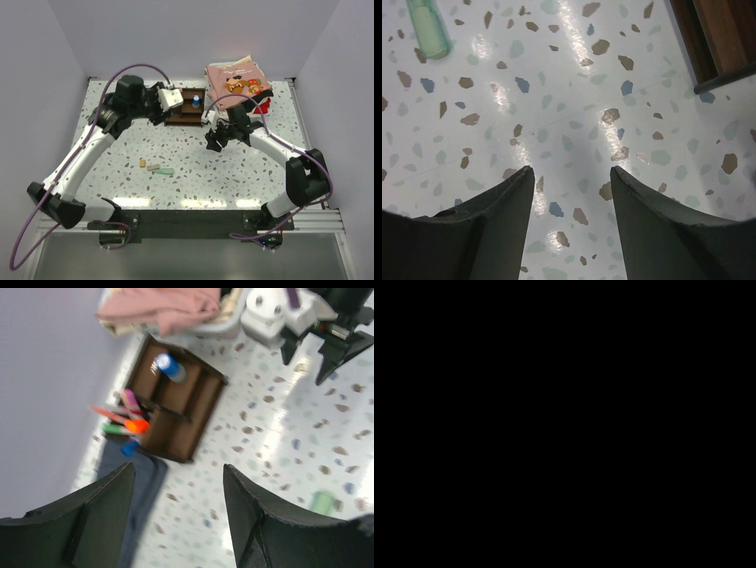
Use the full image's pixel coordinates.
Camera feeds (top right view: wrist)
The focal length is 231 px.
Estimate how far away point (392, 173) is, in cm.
24.8
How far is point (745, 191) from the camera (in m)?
0.232
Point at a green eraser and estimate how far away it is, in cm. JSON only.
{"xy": [429, 26], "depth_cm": 23.0}
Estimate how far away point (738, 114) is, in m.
0.230
